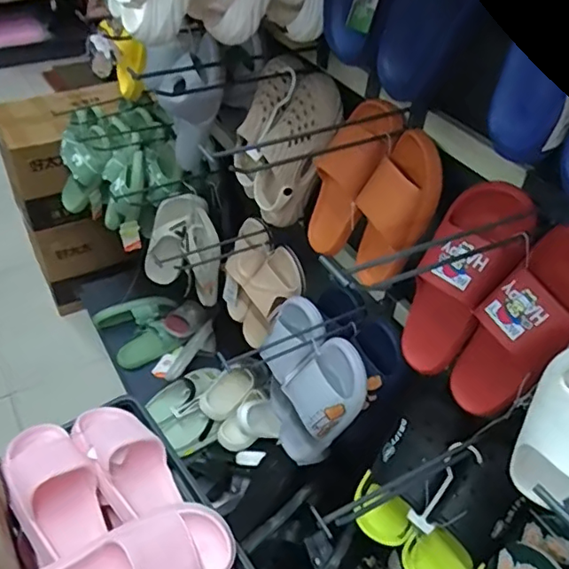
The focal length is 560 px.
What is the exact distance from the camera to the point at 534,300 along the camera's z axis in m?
0.64

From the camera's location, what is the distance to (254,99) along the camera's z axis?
106.6cm

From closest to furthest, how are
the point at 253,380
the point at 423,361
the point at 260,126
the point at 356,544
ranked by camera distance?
the point at 423,361
the point at 260,126
the point at 356,544
the point at 253,380

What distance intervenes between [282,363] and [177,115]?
0.53m

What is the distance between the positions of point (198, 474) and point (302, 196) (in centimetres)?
89.6

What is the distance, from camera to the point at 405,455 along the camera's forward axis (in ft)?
3.00

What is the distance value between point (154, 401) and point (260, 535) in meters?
0.59

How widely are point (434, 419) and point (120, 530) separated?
1.610 ft

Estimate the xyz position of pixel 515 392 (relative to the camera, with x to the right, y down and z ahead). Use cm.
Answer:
(28.9, 13.5, 69.9)

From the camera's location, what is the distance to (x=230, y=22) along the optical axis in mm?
773

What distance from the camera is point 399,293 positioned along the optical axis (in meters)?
1.02

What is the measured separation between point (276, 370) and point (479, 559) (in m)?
0.44

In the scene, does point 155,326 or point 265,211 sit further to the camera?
point 155,326

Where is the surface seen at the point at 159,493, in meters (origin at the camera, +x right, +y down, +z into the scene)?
(-0.192, 0.322, 0.861)

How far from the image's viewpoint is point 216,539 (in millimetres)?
763

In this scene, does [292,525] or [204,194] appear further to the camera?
[204,194]

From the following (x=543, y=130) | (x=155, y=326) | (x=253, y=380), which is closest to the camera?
(x=543, y=130)

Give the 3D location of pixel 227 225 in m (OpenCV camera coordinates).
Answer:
(-0.136, -0.140, 1.327)

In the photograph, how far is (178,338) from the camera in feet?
6.21

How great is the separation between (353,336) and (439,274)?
0.34 meters

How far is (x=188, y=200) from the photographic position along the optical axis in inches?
54.03

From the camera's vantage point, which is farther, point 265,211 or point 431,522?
point 265,211

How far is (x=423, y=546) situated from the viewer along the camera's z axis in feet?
3.03
